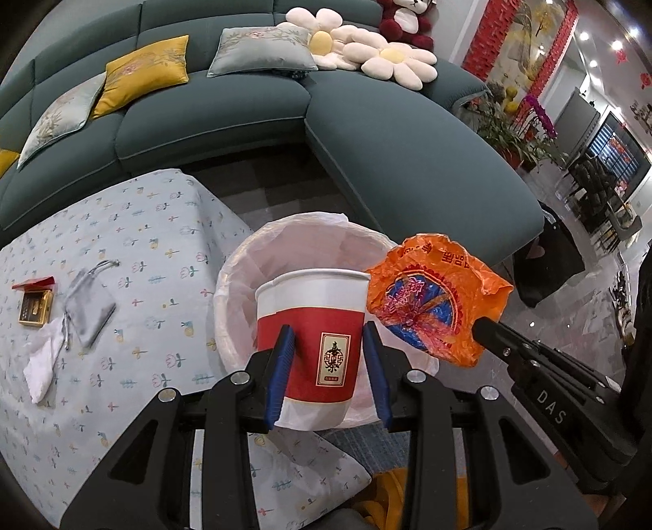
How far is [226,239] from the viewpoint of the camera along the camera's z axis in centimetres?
43.9

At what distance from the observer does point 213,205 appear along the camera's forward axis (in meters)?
0.414

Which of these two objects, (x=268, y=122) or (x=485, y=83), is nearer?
(x=268, y=122)

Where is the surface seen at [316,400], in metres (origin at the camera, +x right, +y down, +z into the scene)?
(-0.005, 0.069, 0.115)

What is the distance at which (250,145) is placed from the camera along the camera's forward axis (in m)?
0.824

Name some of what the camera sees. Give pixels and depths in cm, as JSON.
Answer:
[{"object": "lined bin", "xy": [244, 260], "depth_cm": 27.5}, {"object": "red paper cup", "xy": [311, 321], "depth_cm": 12.2}]

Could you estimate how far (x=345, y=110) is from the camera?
0.686 m

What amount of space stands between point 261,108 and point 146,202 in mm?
577

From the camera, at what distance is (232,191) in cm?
95.4

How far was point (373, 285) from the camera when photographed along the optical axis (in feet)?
0.696

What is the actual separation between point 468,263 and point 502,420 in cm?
14.2

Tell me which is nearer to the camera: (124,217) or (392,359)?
(392,359)

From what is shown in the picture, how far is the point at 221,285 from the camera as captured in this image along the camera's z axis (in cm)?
24.2

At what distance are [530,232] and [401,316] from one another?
0.788 m

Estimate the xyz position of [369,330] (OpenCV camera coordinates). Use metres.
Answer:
(0.021, 0.032, 0.117)

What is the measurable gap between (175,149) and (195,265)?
0.625m

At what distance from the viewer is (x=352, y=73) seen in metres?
0.934

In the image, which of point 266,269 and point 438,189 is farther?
point 438,189
